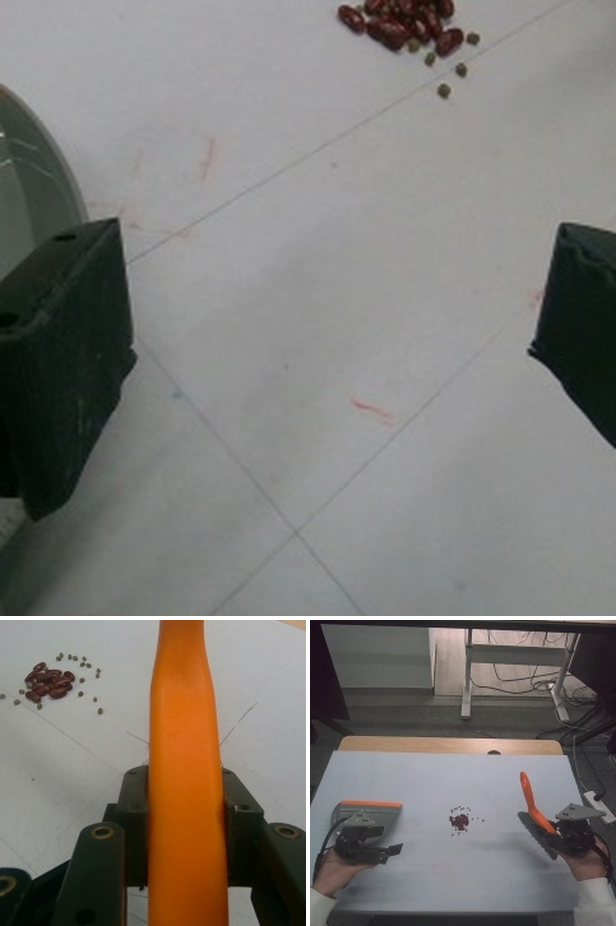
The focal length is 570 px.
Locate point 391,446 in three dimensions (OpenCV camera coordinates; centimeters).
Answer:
(2.5, 4.1, 16.7)

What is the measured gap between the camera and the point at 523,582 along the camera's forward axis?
0.518ft

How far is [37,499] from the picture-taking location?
78mm

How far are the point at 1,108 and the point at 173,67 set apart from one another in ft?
0.20

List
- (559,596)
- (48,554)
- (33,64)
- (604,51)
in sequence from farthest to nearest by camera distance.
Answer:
(604,51) → (33,64) → (559,596) → (48,554)

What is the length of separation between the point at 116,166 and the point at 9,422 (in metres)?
0.13

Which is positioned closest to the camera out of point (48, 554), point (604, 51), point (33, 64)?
point (48, 554)

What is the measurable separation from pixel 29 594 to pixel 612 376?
5.24 inches

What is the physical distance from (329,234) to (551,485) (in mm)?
105

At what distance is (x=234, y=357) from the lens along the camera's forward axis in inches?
6.62

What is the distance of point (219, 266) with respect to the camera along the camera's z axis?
0.18 m

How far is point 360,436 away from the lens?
0.17 m

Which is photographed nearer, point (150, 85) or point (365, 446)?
point (365, 446)

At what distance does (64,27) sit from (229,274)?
11.6cm

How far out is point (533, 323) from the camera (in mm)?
196

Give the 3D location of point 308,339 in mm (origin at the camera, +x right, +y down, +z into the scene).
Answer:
(0, 10, 176)

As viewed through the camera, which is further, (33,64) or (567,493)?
(33,64)

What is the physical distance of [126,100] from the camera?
0.650 ft

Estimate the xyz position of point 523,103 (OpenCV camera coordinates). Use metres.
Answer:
(0.091, -0.087, 0.242)

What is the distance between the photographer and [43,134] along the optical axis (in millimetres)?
177

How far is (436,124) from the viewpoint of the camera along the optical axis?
8.89 inches

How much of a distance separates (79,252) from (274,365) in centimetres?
8.7

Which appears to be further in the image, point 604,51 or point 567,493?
point 604,51
